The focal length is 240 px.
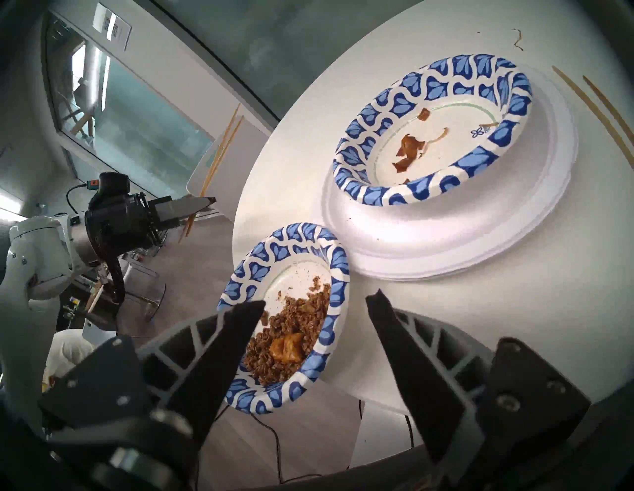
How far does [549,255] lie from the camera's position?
0.13 meters

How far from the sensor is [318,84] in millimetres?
646

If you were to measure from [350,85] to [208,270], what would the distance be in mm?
2445

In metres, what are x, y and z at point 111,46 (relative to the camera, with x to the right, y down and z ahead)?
(-1.141, -1.088, 0.991)

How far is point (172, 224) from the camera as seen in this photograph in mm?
326

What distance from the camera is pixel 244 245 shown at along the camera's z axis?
0.42 metres

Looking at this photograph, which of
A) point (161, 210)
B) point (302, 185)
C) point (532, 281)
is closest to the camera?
point (532, 281)

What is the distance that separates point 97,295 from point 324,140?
3.40m

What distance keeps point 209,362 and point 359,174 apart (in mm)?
211

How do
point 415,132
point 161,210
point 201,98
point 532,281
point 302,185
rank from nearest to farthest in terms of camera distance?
point 532,281, point 415,132, point 161,210, point 302,185, point 201,98

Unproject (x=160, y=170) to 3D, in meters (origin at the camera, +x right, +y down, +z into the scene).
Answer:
(-1.793, -0.804, 2.640)

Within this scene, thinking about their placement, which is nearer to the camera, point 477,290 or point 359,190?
point 477,290

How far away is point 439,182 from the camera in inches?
5.72

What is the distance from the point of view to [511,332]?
0.405ft

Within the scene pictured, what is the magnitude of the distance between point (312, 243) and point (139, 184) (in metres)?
4.27

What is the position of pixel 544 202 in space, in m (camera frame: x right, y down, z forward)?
(0.134, -0.022, 0.118)

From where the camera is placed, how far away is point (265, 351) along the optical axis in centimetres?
23.4

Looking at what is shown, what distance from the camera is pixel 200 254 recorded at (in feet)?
9.61

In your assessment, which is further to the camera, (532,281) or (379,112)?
(379,112)

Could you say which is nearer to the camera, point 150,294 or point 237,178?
point 237,178

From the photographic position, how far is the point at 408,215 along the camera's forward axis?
207 millimetres

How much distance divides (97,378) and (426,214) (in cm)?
21.6

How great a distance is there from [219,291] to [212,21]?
1943 millimetres
